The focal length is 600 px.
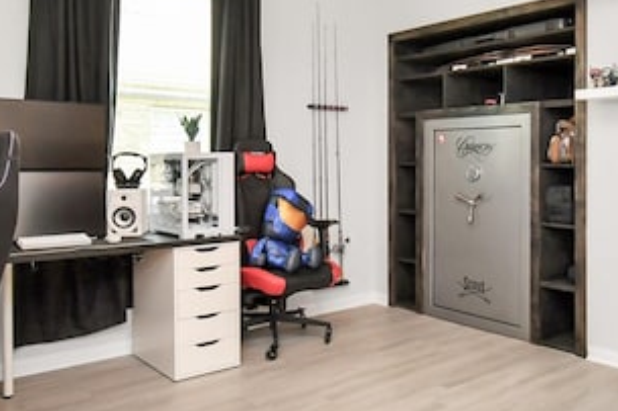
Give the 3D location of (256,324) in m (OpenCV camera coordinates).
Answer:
(-0.32, 0.77, 4.10)

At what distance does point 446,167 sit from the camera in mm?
4223

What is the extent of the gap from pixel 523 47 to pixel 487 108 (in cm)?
47

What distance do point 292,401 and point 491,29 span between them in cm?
286

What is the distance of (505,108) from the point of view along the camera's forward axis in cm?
378

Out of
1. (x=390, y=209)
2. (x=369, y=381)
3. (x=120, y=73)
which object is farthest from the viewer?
(x=390, y=209)

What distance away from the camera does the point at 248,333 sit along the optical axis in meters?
4.05

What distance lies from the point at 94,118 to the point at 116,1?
0.72 metres

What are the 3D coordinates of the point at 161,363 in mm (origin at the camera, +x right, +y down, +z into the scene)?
(-781, 846, 3486)

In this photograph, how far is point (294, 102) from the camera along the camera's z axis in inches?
175

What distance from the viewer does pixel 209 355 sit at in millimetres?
3422

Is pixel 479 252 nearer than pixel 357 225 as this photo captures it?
Yes

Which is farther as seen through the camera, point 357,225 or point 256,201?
point 357,225

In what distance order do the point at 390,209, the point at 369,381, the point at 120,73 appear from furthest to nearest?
the point at 390,209 → the point at 120,73 → the point at 369,381

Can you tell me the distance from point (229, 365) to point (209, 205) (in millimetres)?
901

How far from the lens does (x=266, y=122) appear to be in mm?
4316

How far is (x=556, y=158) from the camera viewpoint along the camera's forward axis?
355 centimetres

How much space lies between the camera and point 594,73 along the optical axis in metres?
3.17

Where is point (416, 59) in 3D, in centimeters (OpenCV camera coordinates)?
(87, -117, 463)

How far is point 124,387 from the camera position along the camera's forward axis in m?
3.28

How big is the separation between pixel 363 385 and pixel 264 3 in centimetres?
268

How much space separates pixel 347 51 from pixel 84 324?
2.67 meters

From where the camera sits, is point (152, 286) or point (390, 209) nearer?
point (152, 286)
